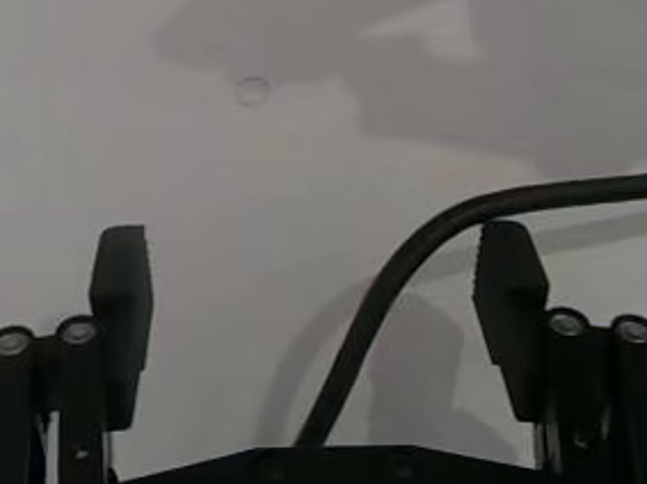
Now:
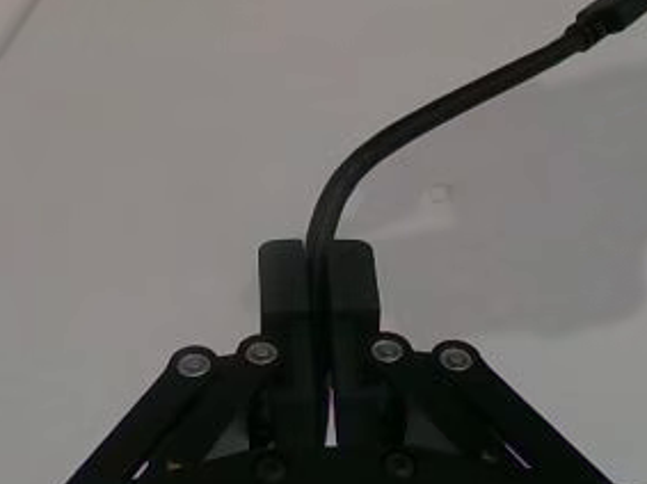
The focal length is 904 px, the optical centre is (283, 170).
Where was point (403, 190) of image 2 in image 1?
[225, 61]
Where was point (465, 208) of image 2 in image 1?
[321, 101]
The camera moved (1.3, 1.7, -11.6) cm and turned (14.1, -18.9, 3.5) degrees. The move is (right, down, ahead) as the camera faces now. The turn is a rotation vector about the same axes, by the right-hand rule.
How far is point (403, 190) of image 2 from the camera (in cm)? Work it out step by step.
Match in image 1: (225, 61)
Lens distortion: small
Without the rotation = (225, 61) rotated by (-14.1, 18.9, -3.5) degrees = (531, 281)
Parallax in x = 531 - 403 = 128 px
Pixels from centre = 531 - 283 = 248 px
Depth = (focal length * move right - pixels from centre * move ahead) / parallax = (904 * 1.3 - 248 * (-11.6)) / 128 = (1175.2 - (-2876.8)) / 128 = 4052 / 128 = 31.7 cm
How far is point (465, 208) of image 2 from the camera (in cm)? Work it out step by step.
Match in image 1: (321, 101)
Lens distortion: small
Without the rotation = (321, 101) rotated by (-14.1, 18.9, -3.5) degrees = (642, 318)
Parallax in x = 642 - 465 = 177 px
Pixels from centre = 642 - 283 = 359 px
Depth = (focal length * move right - pixels from centre * move ahead) / parallax = (904 * 1.3 - 359 * (-11.6)) / 177 = (1175.2 - (-4164.4)) / 177 = 5339.6 / 177 = 30.2 cm
